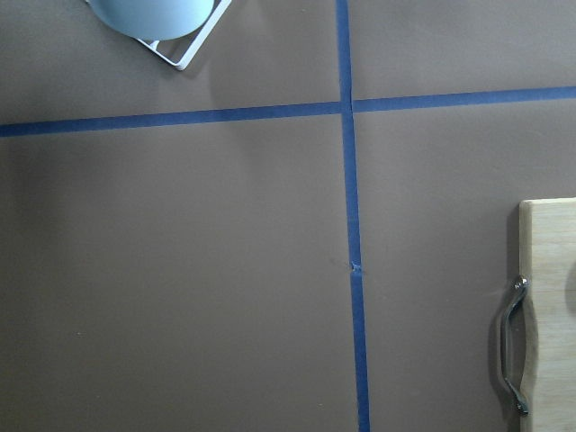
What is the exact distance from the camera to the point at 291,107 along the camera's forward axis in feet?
1.131

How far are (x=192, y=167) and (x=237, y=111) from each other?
0.060 metres

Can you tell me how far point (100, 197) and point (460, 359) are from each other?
0.332 m

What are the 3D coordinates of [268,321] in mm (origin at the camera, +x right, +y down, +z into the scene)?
(-17, 87, 354)

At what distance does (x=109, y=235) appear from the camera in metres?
0.351

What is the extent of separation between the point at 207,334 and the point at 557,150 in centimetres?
33.0

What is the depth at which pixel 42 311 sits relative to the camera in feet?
1.162

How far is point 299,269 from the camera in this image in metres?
0.352

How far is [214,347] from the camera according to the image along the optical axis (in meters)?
0.356

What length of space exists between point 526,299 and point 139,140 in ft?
1.131

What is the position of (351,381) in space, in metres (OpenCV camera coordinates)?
(0.054, 0.139, 0.357)

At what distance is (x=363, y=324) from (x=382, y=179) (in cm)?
12.3

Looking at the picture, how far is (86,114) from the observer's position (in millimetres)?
345

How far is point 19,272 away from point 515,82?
443 mm

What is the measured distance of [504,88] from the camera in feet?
1.128

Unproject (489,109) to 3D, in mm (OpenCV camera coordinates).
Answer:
(165, -90, 345)

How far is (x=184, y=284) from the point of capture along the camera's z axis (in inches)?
13.89

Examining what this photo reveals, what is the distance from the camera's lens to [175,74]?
1.128 feet
